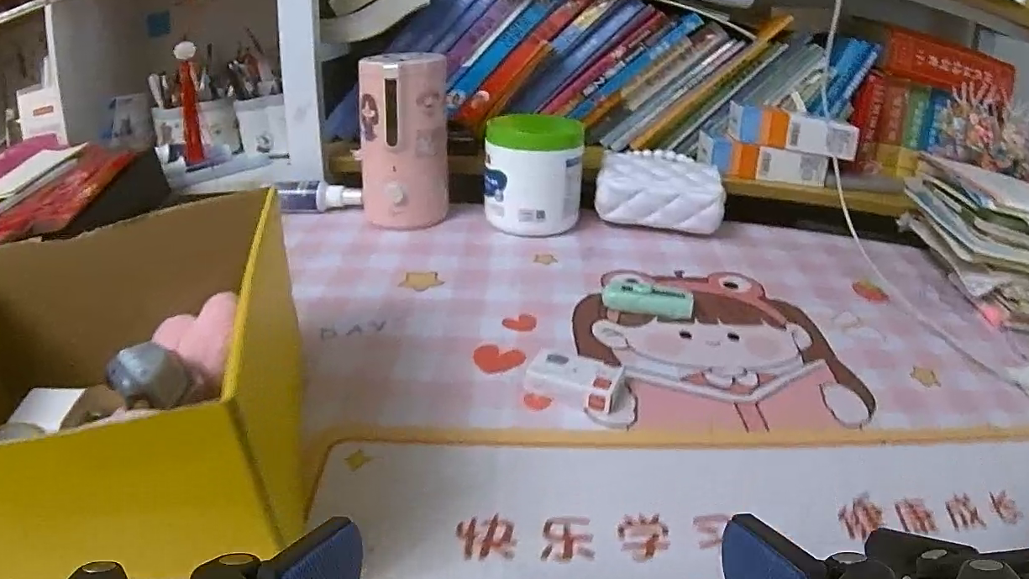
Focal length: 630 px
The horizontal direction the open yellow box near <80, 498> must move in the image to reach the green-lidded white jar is right.
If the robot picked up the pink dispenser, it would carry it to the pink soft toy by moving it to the left in the frame.
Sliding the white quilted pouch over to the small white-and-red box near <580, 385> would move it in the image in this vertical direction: down.
